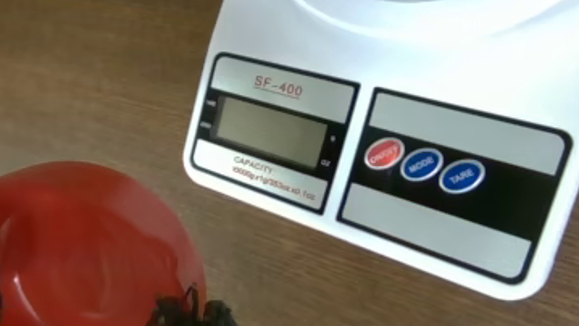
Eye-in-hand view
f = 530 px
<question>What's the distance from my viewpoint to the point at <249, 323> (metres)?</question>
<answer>0.246</answer>
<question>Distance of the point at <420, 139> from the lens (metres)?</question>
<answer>0.209</answer>
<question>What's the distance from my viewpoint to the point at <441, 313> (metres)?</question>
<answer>0.221</answer>
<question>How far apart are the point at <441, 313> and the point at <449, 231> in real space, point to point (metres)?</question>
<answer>0.037</answer>
